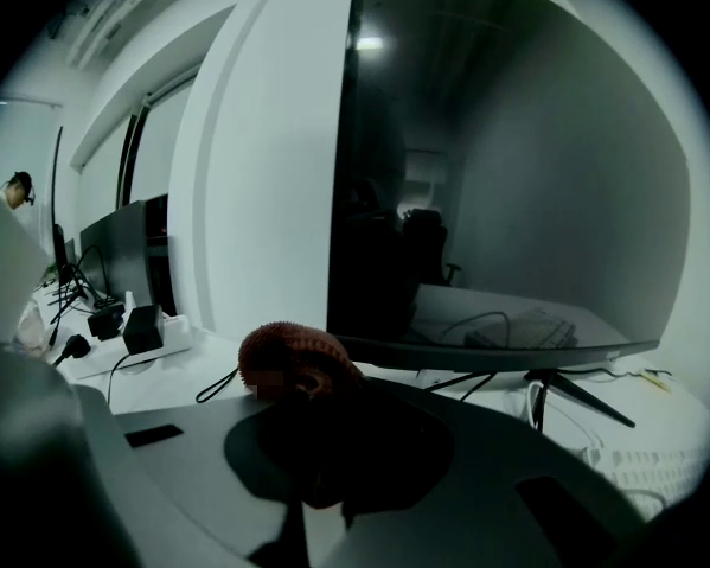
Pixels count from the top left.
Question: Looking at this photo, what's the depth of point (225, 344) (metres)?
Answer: 0.248 metres

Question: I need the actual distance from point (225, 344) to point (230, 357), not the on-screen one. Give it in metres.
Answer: 0.041 metres

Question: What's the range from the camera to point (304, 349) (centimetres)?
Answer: 8.8 centimetres

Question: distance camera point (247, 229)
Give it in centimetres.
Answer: 31.1 centimetres

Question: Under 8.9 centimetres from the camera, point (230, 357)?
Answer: no

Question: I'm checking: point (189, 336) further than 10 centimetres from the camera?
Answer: yes

